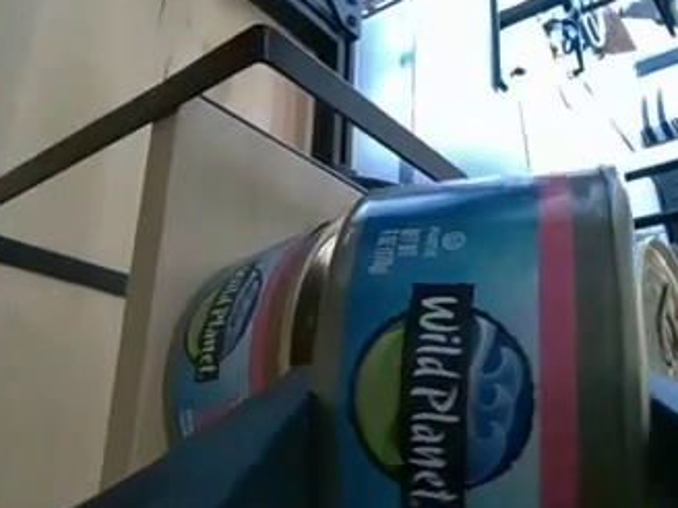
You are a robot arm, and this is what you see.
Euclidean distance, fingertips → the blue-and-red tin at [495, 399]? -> About 25 millimetres.
